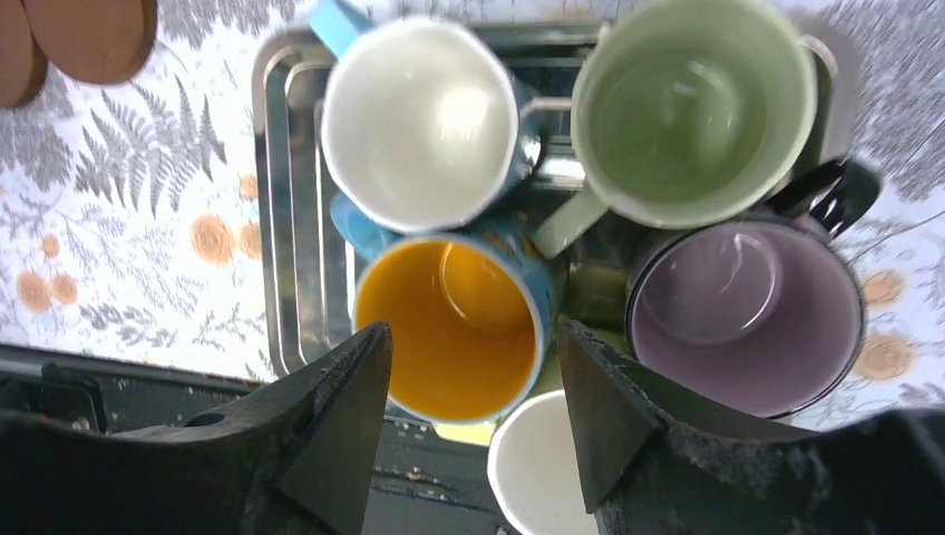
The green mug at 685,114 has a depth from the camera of 255 mm.
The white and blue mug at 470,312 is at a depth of 296 mm.
